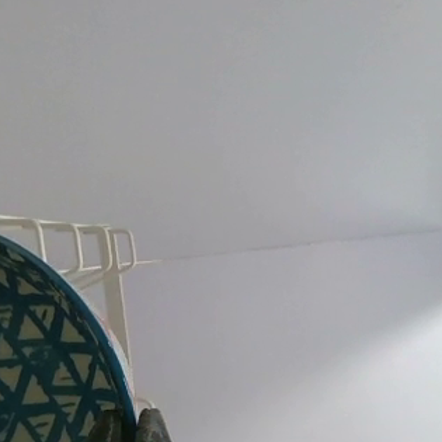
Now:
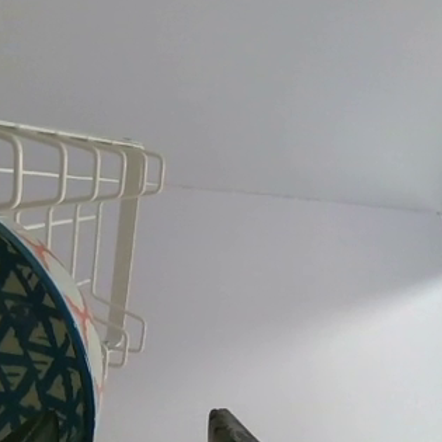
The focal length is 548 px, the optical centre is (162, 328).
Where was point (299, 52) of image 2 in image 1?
[244, 113]
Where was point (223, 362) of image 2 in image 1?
[252, 421]
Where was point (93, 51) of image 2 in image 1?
[53, 154]
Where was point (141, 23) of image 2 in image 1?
[87, 121]
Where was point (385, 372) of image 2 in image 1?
[427, 402]
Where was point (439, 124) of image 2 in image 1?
[409, 147]
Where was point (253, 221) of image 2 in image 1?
[256, 276]
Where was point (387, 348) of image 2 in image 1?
[425, 376]
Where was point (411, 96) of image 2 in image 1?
[369, 128]
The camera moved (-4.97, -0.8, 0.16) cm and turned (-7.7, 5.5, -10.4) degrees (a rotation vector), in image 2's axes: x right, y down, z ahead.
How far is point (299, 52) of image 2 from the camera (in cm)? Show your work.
In image 1: (244, 113)
Lens distortion: small
Corrected for the turn = (244, 113) rotated by (7.7, -5.5, 10.4) degrees = (241, 42)
Shift in x = 241 - 299 = -58 px
Pixels from centre = 241 - 162 = 79 px
Depth = (focal length * move right - pixels from centre * move ahead) / shift = (548 * (-4.97) - 79 * 0.16) / (-58) = (-2723.56 - 12.64) / (-58) = -2736.2 / (-58) = 47.2 cm
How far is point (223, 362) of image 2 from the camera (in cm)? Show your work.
In image 1: (252, 421)
Lens distortion: small
Corrected for the turn = (252, 421) rotated by (7.7, -5.5, 10.4) degrees = (187, 356)
Shift in x = 187 - 223 = -36 px
Pixels from centre = 187 - 162 = 25 px
Depth = (focal length * move right - pixels from centre * move ahead) / shift = (548 * (-4.97) - 25 * 0.16) / (-36) = (-2723.56 - 4) / (-36) = -2727.56 / (-36) = 75.8 cm
